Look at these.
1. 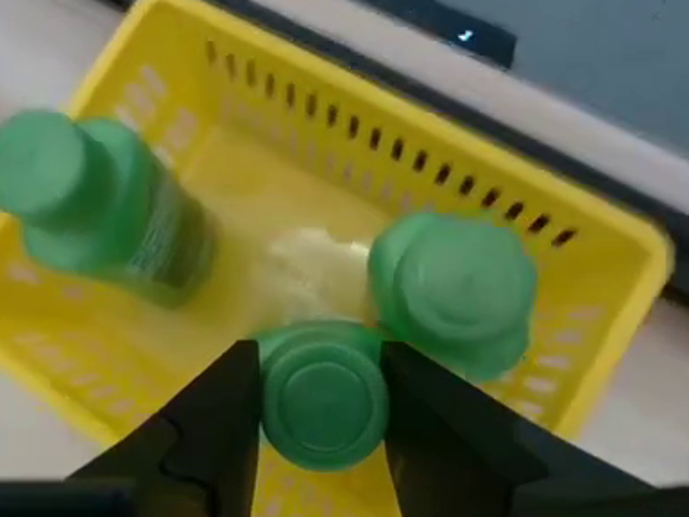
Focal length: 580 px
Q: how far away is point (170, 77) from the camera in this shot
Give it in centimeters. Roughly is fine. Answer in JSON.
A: {"estimate_cm": 18}
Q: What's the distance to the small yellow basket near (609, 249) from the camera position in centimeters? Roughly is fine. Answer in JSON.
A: {"estimate_cm": 15}
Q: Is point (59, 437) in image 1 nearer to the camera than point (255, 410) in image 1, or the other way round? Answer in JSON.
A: {"estimate": "point (255, 410) in image 1"}
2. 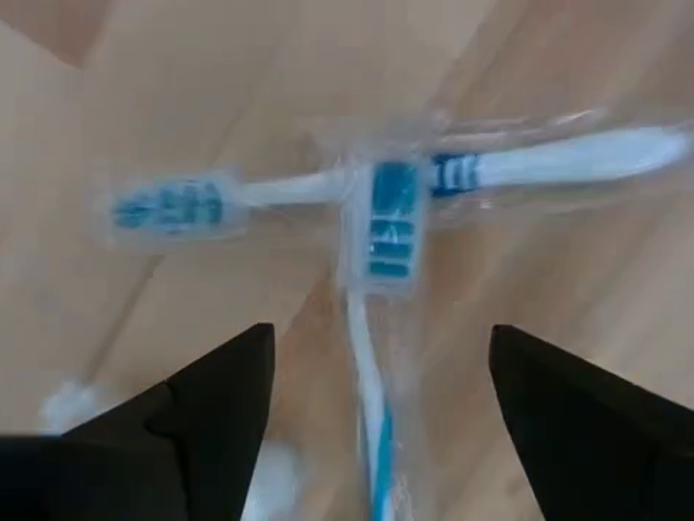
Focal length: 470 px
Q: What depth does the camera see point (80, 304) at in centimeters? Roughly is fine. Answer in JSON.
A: {"estimate_cm": 14}
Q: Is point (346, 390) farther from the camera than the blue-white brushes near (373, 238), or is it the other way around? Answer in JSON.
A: {"estimate": "point (346, 390)"}
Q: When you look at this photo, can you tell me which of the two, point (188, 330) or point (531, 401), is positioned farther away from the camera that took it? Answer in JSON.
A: {"estimate": "point (188, 330)"}
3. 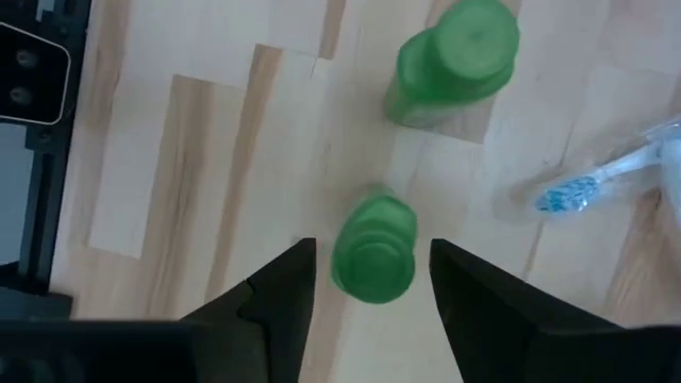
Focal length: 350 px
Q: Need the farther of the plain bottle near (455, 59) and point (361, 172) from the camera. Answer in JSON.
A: {"estimate": "point (361, 172)"}
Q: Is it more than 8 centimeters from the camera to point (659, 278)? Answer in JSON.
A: {"estimate": true}
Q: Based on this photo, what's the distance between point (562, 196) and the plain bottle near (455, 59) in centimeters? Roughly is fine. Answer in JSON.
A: {"estimate_cm": 12}
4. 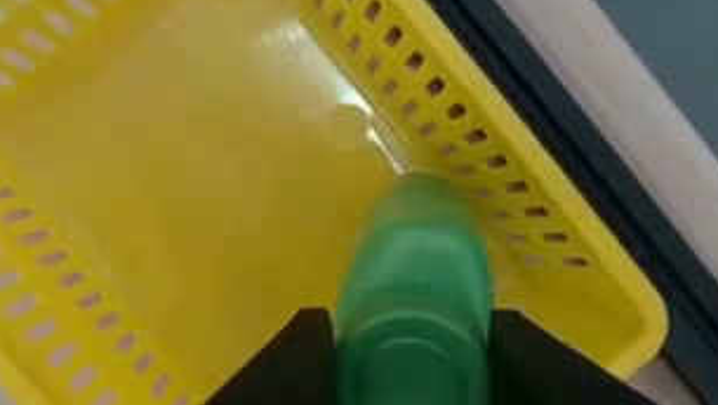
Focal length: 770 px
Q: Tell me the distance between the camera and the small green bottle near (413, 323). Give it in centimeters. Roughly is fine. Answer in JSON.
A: {"estimate_cm": 9}
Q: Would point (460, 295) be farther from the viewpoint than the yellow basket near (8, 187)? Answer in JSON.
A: {"estimate": false}
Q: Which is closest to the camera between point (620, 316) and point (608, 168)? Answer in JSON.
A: {"estimate": "point (620, 316)"}
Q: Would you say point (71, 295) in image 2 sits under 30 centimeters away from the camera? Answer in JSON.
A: {"estimate": true}
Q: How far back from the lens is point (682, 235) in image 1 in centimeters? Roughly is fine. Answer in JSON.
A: {"estimate_cm": 18}
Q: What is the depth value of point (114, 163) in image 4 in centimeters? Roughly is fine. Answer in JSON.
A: {"estimate_cm": 20}
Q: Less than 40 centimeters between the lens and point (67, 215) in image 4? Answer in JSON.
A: {"estimate": true}
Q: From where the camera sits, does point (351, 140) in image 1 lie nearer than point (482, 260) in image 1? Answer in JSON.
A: {"estimate": false}
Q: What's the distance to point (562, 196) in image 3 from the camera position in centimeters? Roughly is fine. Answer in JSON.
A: {"estimate_cm": 17}
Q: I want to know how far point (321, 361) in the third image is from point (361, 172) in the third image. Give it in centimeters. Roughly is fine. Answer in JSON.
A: {"estimate_cm": 11}
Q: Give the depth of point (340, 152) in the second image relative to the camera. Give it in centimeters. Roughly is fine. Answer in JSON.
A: {"estimate_cm": 13}
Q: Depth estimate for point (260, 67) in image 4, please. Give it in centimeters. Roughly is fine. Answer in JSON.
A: {"estimate_cm": 20}
